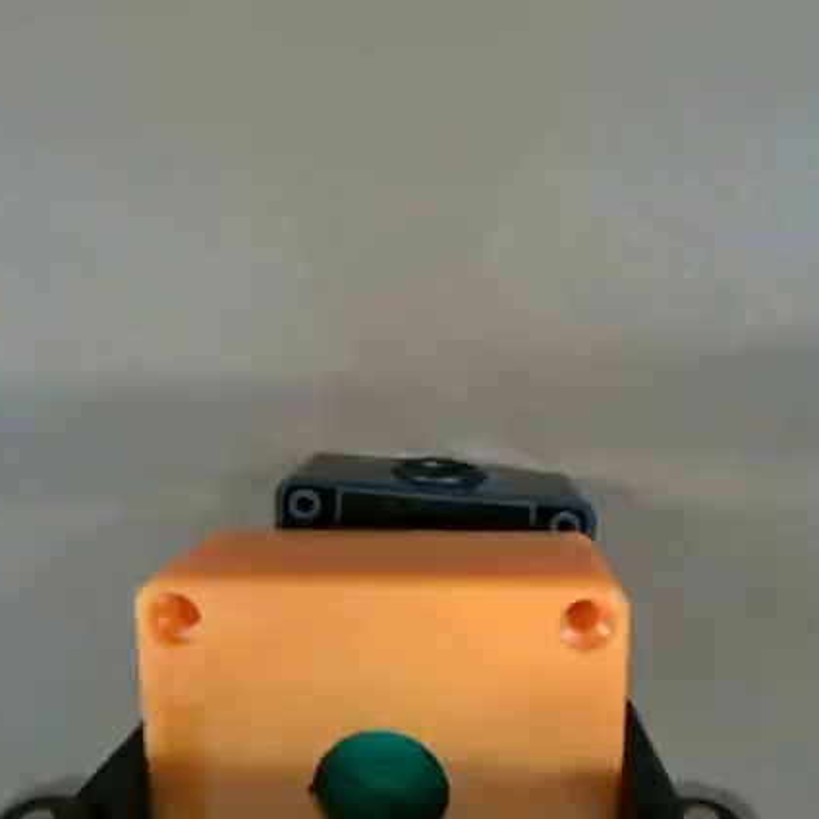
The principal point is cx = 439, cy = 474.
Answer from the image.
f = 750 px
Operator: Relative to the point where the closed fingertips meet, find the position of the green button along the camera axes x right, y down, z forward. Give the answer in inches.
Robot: (0.0, -0.1, -1.6)
